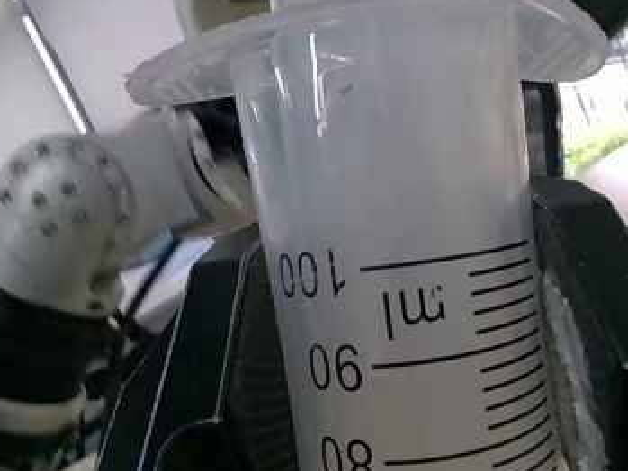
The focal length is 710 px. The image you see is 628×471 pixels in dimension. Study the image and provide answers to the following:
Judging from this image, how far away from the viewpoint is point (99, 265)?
274mm

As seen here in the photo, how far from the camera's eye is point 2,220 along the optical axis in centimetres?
25.8

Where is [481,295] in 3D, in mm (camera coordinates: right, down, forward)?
(18, 7, 78)

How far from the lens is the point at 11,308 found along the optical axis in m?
0.279

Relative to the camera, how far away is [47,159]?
256 millimetres

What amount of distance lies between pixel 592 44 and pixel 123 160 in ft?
0.635

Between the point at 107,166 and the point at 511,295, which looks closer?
the point at 511,295

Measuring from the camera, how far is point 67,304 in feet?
0.924

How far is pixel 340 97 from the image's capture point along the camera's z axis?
0.261ft

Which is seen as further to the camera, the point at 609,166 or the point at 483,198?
the point at 609,166

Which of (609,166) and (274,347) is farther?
(609,166)

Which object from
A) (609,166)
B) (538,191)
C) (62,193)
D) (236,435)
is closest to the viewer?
(236,435)

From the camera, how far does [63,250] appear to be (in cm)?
26.3

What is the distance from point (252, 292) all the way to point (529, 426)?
1.43 inches

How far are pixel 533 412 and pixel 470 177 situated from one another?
2.9 centimetres

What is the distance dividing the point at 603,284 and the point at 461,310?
15 mm

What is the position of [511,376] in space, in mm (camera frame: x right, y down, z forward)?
(23, 16, 81)

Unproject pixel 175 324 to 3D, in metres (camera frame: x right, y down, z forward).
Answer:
(-0.015, 0.009, 0.076)

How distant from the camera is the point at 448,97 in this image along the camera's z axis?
7.8cm

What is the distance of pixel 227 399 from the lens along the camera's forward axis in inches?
2.55

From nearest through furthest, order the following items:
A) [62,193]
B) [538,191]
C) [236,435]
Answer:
[236,435] → [538,191] → [62,193]

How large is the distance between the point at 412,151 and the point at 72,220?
20.5cm
